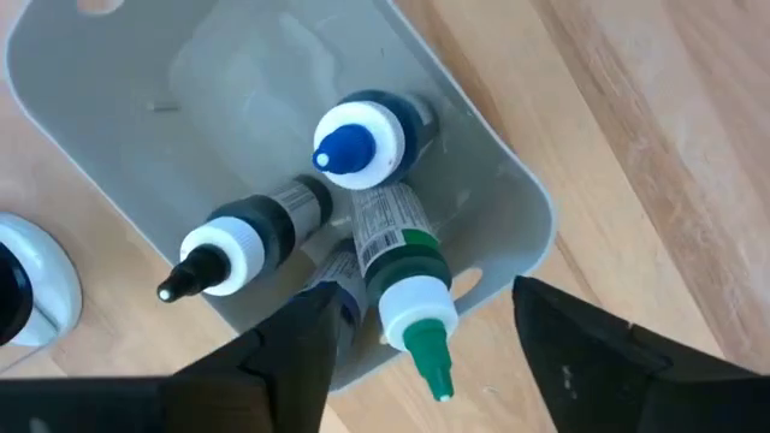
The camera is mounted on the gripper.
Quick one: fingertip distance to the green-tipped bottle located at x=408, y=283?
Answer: 15 mm.
